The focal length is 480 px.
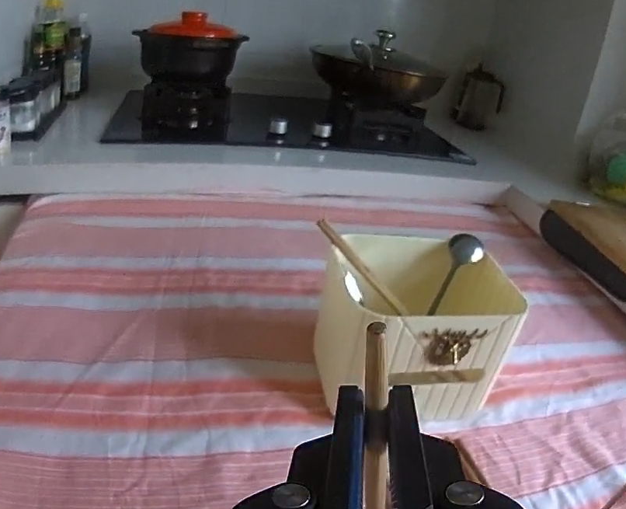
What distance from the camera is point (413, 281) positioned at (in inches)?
18.22

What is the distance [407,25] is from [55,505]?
4.426 ft

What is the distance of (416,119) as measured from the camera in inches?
40.74

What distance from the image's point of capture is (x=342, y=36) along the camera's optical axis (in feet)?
4.010

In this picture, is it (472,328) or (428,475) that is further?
(472,328)

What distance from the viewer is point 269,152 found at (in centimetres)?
81.5

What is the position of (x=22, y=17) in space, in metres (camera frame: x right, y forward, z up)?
(-0.652, 0.818, 0.519)

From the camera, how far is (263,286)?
22.25 inches

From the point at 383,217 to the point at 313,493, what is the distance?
2.351 ft

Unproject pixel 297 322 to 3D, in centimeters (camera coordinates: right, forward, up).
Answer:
(-1.8, 51.6, -7.3)

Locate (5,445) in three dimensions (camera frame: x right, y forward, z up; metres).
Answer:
(-0.256, 0.311, -0.149)

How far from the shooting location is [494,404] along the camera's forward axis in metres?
0.438

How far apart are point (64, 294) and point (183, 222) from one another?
0.719 feet

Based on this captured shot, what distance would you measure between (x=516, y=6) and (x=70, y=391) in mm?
1370

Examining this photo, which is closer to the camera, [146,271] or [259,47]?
[146,271]

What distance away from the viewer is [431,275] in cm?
46.1

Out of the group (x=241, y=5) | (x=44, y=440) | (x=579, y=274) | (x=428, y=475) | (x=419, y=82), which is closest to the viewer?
(x=428, y=475)

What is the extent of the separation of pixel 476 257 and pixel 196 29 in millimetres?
726

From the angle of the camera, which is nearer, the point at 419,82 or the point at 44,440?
the point at 44,440

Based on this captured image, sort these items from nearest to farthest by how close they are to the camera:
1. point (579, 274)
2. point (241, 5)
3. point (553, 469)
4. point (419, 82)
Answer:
point (553, 469) → point (579, 274) → point (419, 82) → point (241, 5)

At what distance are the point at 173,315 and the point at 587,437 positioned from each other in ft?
1.472

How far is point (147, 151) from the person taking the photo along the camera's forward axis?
754 mm

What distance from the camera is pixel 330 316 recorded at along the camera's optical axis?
418 millimetres
